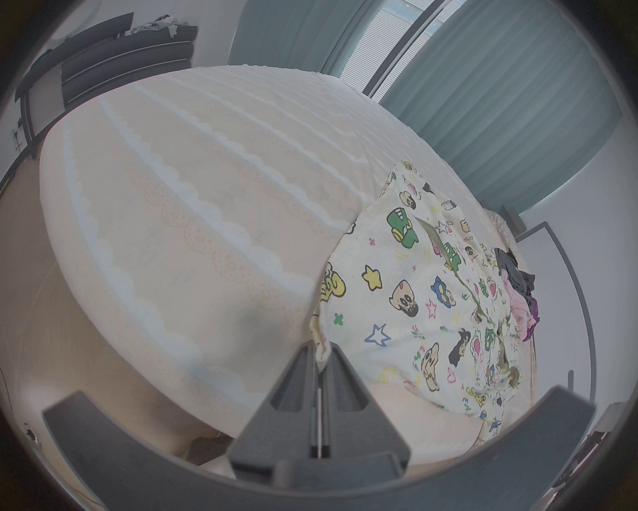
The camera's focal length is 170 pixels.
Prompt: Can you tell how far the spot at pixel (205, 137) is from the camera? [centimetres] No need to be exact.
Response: 14 centimetres, roughly.

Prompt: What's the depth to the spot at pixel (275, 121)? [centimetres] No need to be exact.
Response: About 21 centimetres from the camera.

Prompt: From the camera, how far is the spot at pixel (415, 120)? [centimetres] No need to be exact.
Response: Approximately 104 centimetres.

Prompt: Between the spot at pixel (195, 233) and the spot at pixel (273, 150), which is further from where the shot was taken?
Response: the spot at pixel (273, 150)

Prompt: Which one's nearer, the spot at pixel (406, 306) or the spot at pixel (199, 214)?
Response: Looks like the spot at pixel (199, 214).

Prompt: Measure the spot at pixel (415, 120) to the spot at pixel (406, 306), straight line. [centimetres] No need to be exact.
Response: It's about 161 centimetres.

